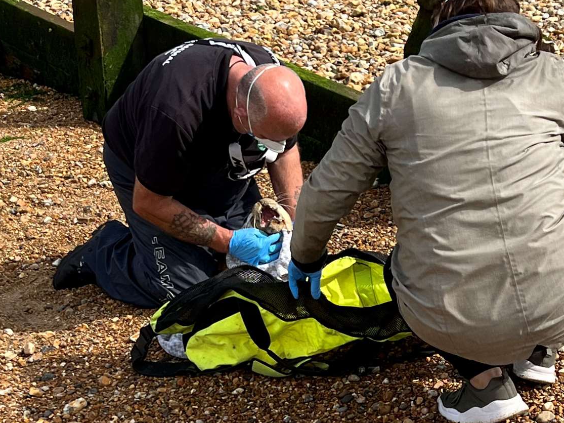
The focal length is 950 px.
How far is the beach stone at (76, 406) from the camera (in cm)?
339.5
